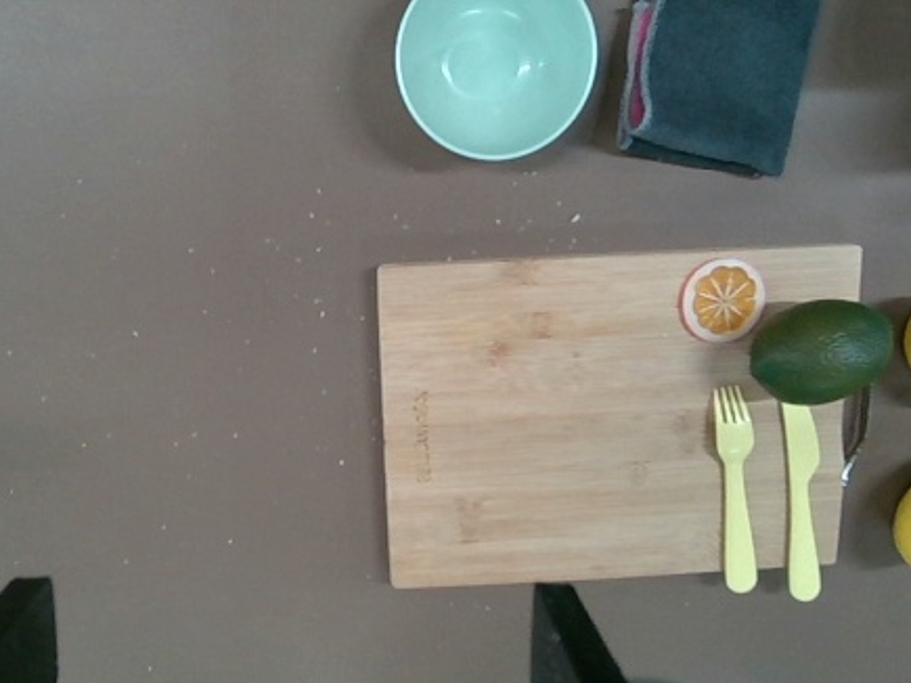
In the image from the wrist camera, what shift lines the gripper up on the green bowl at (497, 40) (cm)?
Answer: 10.4 cm right and 18.6 cm up, roughly.
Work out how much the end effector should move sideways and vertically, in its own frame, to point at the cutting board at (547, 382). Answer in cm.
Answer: Shift 14.8 cm right and 3.8 cm down.
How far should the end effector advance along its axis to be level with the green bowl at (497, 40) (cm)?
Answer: 37.1 cm forward.
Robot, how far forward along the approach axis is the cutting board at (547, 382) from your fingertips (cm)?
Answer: About 39.3 cm, forward only.
